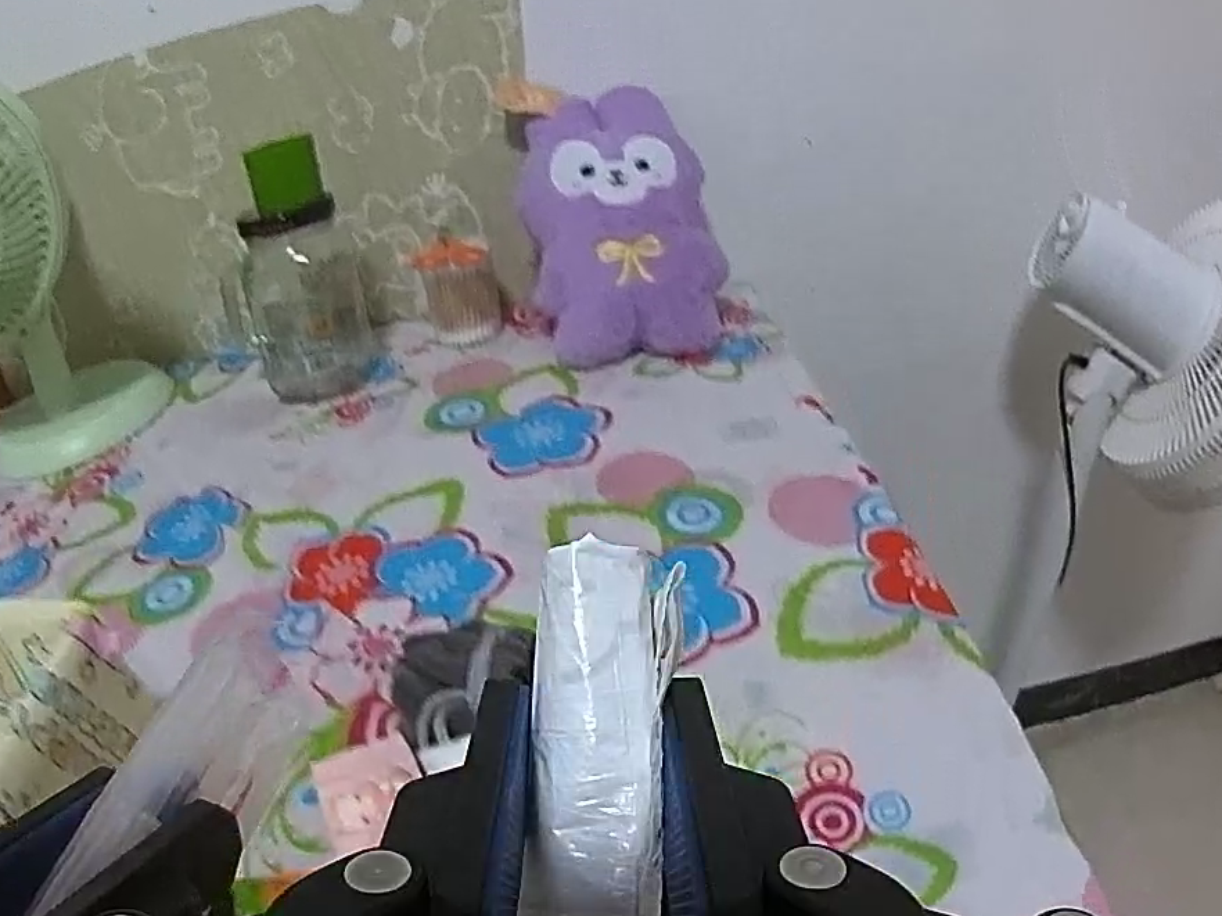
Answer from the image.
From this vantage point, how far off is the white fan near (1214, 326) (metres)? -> around 0.538 metres
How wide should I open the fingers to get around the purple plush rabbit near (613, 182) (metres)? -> around 0.124 metres
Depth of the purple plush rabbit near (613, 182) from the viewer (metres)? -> around 0.577 metres
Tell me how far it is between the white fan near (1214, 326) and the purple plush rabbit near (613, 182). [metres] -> around 0.491 metres
